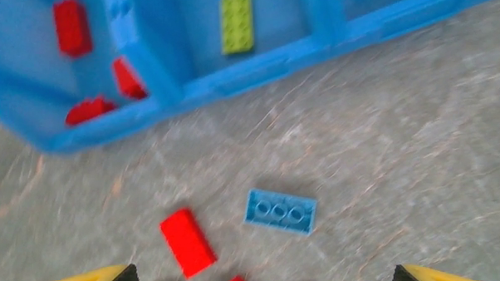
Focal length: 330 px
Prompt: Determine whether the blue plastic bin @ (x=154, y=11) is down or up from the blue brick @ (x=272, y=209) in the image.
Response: Up.

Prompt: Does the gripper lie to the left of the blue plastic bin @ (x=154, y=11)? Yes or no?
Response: No.

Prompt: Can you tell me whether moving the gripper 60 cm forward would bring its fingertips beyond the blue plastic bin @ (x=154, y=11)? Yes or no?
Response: Yes.

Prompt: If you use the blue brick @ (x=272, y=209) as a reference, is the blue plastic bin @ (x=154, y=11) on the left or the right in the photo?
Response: Left.

